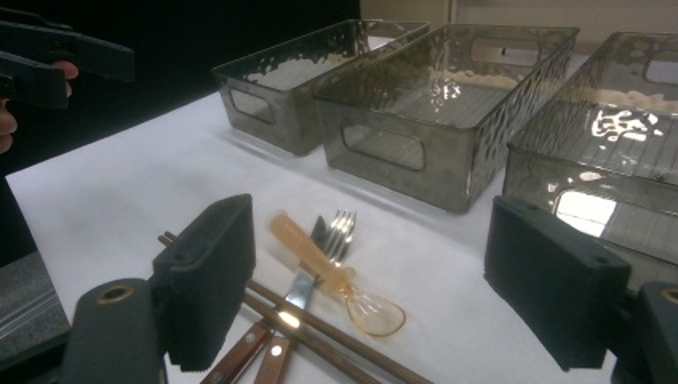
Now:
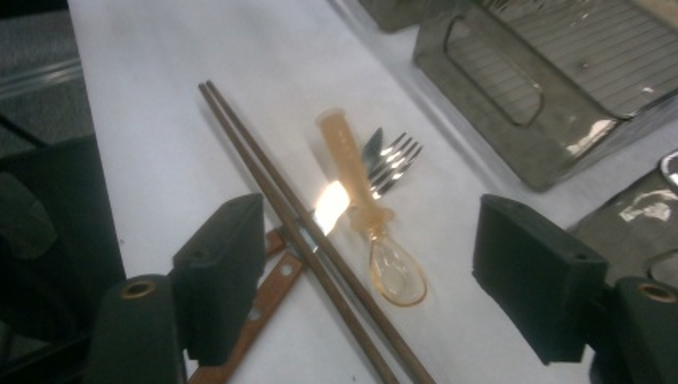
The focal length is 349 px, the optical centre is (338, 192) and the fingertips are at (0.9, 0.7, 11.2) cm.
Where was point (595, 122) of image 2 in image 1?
[459, 139]
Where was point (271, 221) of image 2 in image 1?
[250, 320]
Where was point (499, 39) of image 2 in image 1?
[376, 120]
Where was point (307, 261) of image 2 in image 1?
[294, 336]
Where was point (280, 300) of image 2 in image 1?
[279, 381]
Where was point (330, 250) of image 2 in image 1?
[311, 319]
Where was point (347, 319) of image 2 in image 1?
[346, 370]
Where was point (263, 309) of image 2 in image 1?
out of view
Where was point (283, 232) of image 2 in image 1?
[265, 322]
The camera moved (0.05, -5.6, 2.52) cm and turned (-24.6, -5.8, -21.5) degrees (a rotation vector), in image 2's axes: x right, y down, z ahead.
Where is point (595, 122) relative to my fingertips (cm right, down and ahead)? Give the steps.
In image 1: (459, 139)
Lens distortion: small
Corrected for the turn = (459, 139) rotated by (24.6, 5.8, 21.5) degrees = (566, 31)
Shift in y = 31 − 122 = -91 px
Pixels from centre = 31 − 192 = -161 px
Depth = (focal length × move down − pixels from centre × move ahead) ÷ shift = (349 × (-5.6) − (-161) × 2.52) ÷ (-91) = (-1954.4 − (-405.72)) ÷ (-91) = -1548.68 ÷ (-91) = 17.0 cm
Right of the camera ≈ 12.7 cm
Down from the camera ≈ -3.4 cm
From the fingertips = (right, down, depth) − fingertips = (12.7, -3.4, 17.0) − (0.9, 0.7, 11.2) = (11.8, -4.1, 5.8) cm
Between the fingers? no
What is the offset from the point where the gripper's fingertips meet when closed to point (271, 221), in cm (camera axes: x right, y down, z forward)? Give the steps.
In image 1: (250, 320)
Lens distortion: small
Corrected for the turn = (250, 320) rotated by (24.6, 5.8, 21.5) degrees = (278, 135)
Shift in y = 135 − 221 = -86 px
Pixels from centre = 135 − 192 = -57 px
Depth = (focal length × move down − pixels from centre × move ahead) ÷ shift = (349 × (-5.6) − (-57) × 2.52) ÷ (-86) = (-1954.4 − (-143.64)) ÷ (-86) = -1810.76 ÷ (-86) = 21.1 cm
Right of the camera = (x − centre x) × depth ÷ focal length = (271 − 338) × 21.1 ÷ 349 = -4.1 cm
Down from the camera = (y − centre y) × depth ÷ focal length = (221 − 192) × 21.1 ÷ 349 = 1.8 cm
From the fingertips = (right, down, depth) − fingertips = (-4.1, 1.8, 21.1) − (0.9, 0.7, 11.2) = (-5.0, 1.1, 9.9) cm
Between the fingers? no
